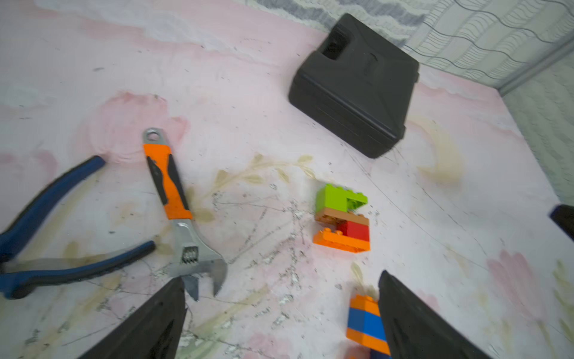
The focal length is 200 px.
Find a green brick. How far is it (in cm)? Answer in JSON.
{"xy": [337, 198], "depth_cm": 26.3}
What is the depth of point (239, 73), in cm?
34.7
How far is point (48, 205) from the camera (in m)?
0.196
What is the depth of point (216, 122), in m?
0.297
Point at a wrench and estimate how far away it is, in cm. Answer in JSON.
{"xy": [196, 259], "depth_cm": 21.0}
